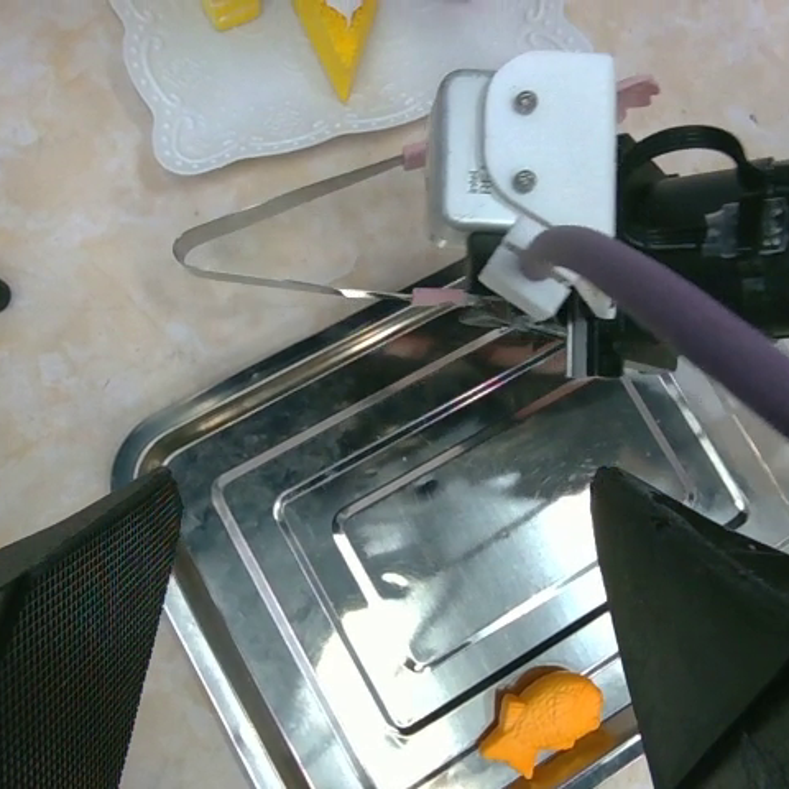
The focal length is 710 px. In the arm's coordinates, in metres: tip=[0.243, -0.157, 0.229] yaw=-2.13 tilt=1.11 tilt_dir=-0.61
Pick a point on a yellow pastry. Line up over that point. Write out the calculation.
Yellow pastry: pixel (336, 32)
Spot straight below the gripper: (341, 531)
Error right in the picture ≈ -0.009 m
Error up in the picture ≈ 0.253 m
Picture right, in the arm's axes = (cos(yaw), sin(yaw)) = (cos(-2.13), sin(-2.13)) = (-0.531, -0.848)
Picture up, in the arm's axes = (-sin(yaw), cos(yaw)) = (0.848, -0.531)
Move = error right × picture right + error up × picture up = -0.009 × (-0.531, -0.848) + 0.253 × (0.848, -0.531) = (0.219, -0.127) m
Goal = tip + move = (0.243, -0.157) + (0.219, -0.127) = (0.462, -0.284) m
Length of the move = √(0.219² + (-0.127)²) = 0.253 m
Lined up already (within 0.02 m)? 0.253 ≥ 0.02, so no
